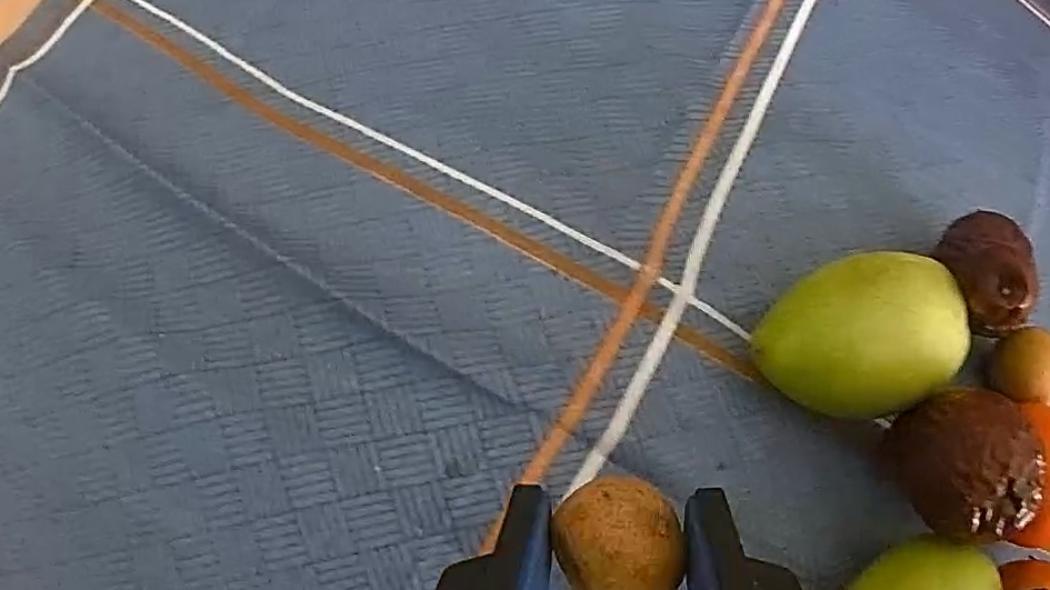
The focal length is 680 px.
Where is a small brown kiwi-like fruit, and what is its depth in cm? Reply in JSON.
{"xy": [618, 547], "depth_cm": 10.6}
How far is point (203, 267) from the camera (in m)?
0.14
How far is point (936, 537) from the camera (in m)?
0.14
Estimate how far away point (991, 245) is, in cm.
15.3
